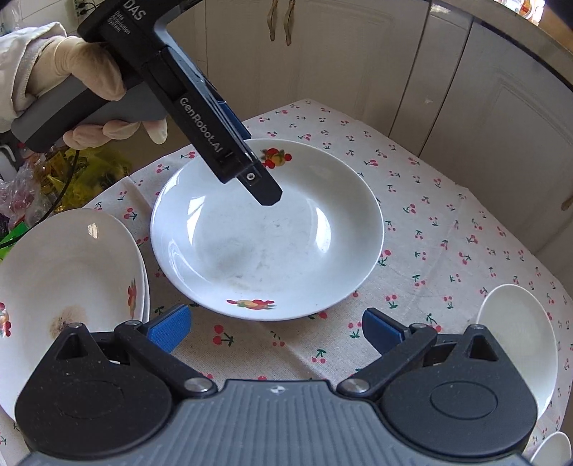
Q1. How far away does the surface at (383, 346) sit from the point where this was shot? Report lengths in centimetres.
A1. 10.3 centimetres.

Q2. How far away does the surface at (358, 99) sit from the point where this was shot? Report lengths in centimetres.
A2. Close to 53.7 centimetres.

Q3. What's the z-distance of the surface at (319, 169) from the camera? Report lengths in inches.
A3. I'd say 9.4 inches.

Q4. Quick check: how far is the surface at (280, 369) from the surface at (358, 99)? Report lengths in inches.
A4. It's about 23.5 inches.

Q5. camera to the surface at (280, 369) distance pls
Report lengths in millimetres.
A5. Its depth is about 157 millimetres.

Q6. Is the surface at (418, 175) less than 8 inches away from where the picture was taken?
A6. no

